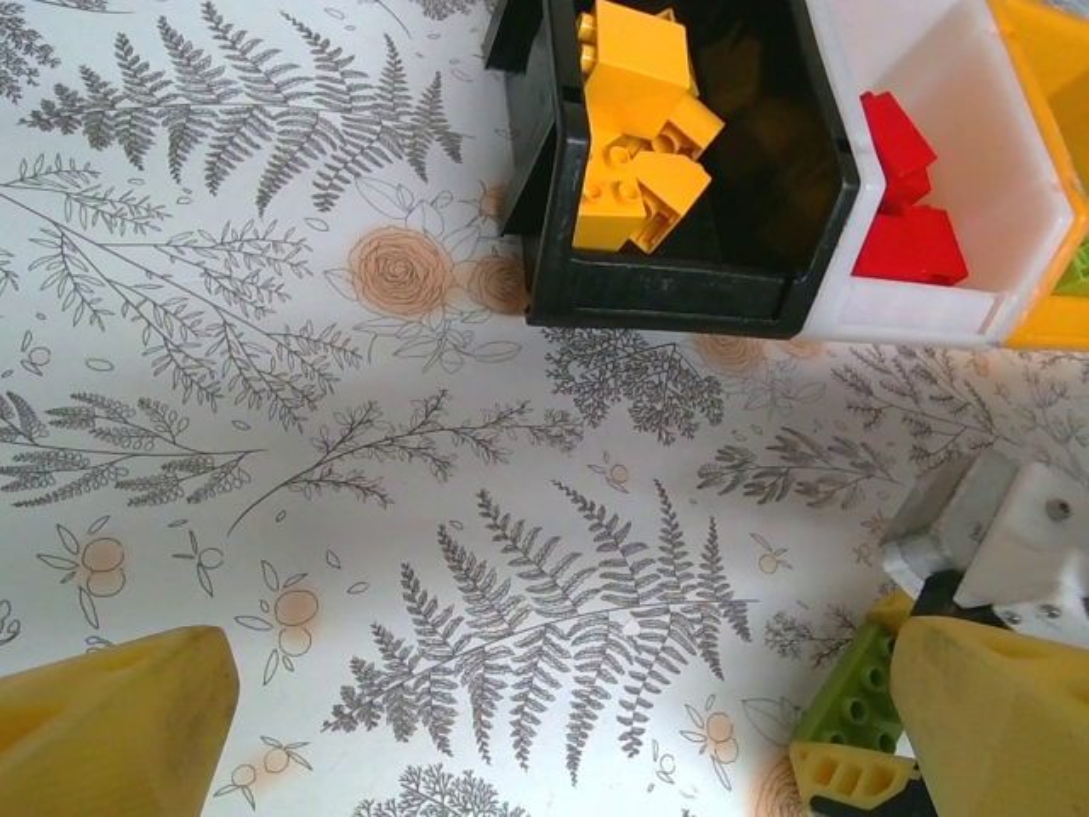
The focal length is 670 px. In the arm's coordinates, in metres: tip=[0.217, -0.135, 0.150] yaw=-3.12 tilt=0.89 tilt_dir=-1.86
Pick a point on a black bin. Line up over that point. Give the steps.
Black bin: pixel (739, 271)
Where the gripper would land: (410, 666)
Error right in the picture ≈ 0.110 m
Error up in the picture ≈ 0.143 m
Picture right, in the arm's axes = (cos(yaw), sin(yaw)) = (cos(-3.12), sin(-3.12)) = (-1.000, -0.022)
Picture up, in the arm's axes = (-sin(yaw), cos(yaw)) = (0.022, -1.000)
Move = error right × picture right + error up × picture up = 0.110 × (-1.000, -0.022) + 0.143 × (0.022, -1.000) = (-0.107, -0.145) m
Goal = tip + move = (0.217, -0.135) + (-0.107, -0.145) = (0.110, -0.280) m
Distance to move = √((-0.107)² + (-0.145)²) = 0.180 m
Lined up before moving (within 0.02 m)? 0.180 ≥ 0.02, so no
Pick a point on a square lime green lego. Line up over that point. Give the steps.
Square lime green lego: pixel (853, 710)
Where the gripper would land: (410, 666)
Error right in the picture ≈ 0.164 m
Error up in the picture ≈ -0.018 m
Picture right, in the arm's axes = (cos(yaw), sin(yaw)) = (cos(-3.12), sin(-3.12)) = (-1.000, -0.022)
Picture up, in the arm's axes = (-sin(yaw), cos(yaw)) = (0.022, -1.000)
Move = error right × picture right + error up × picture up = 0.164 × (-1.000, -0.022) + (-0.018) × (0.022, -1.000) = (-0.164, 0.014) m
Goal = tip + move = (0.217, -0.135) + (-0.164, 0.014) = (0.053, -0.121) m
Distance to move = √((-0.164)² + 0.014²) = 0.165 m
Lined up before moving (within 0.02 m)? 0.165 ≥ 0.02, so no
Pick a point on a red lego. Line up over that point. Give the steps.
Red lego: pixel (906, 154)
Where the gripper would land: (410, 666)
Error right in the picture ≈ 0.203 m
Error up in the picture ≈ 0.218 m
Picture right, in the arm's axes = (cos(yaw), sin(yaw)) = (cos(-3.12), sin(-3.12)) = (-1.000, -0.022)
Picture up, in the arm's axes = (-sin(yaw), cos(yaw)) = (0.022, -1.000)
Move = error right × picture right + error up × picture up = 0.203 × (-1.000, -0.022) + 0.218 × (0.022, -1.000) = (-0.198, -0.222) m
Goal = tip + move = (0.217, -0.135) + (-0.198, -0.222) = (0.019, -0.357) m
Distance to move = √((-0.198)² + (-0.222)²) = 0.297 m
Lined up before moving (within 0.02 m)? 0.297 ≥ 0.02, so no
